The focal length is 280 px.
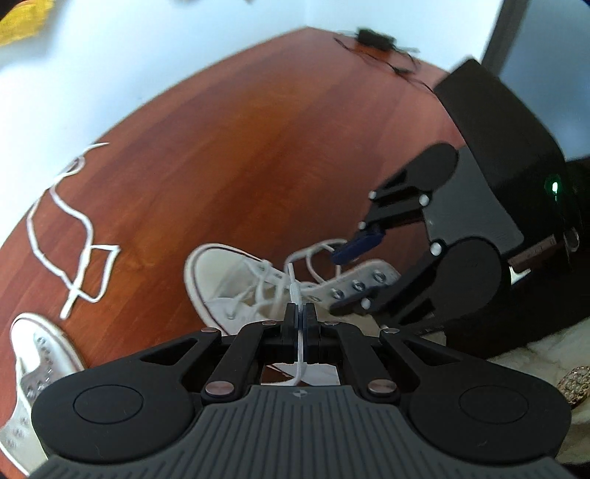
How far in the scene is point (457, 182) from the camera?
0.156 m

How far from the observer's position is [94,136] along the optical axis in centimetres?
42.5

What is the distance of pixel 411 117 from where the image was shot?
55.5 cm

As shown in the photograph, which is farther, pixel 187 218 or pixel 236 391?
pixel 187 218

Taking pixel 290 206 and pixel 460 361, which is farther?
pixel 290 206

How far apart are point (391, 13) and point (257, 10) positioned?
52.6 centimetres

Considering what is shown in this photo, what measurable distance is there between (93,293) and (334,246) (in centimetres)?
31.9

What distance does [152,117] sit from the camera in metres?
0.474

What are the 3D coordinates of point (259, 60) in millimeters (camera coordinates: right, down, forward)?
(-121, -514, 655)

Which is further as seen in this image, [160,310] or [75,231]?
[75,231]

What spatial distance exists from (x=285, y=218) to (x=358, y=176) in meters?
0.144

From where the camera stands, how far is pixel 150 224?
0.337m

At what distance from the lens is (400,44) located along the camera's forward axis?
847mm

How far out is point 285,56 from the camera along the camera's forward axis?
68.9cm

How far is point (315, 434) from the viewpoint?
0.046m

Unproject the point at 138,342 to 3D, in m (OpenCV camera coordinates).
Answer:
(-0.180, 0.110, 0.254)

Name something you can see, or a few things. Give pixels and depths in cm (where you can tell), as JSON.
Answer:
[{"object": "red-brown wooden table", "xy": [257, 147], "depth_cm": 43.6}, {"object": "loose white lace", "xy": [90, 235]}, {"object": "white high-top shoe", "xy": [236, 291], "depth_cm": 25.4}]

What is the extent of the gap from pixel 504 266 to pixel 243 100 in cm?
56.0
